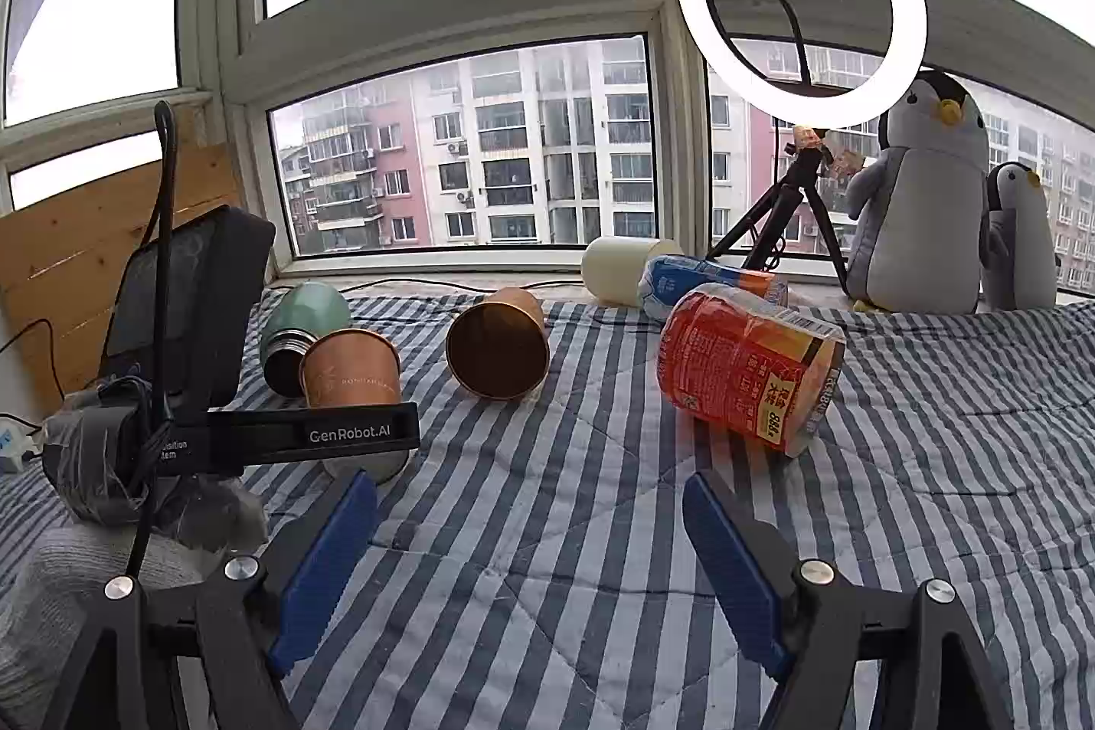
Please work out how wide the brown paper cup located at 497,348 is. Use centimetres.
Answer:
around 7.3 cm
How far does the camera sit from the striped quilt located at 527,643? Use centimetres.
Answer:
around 17.0 cm
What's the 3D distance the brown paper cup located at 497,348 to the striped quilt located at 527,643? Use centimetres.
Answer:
around 22.4 cm
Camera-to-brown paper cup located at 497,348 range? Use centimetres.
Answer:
around 35.6 cm
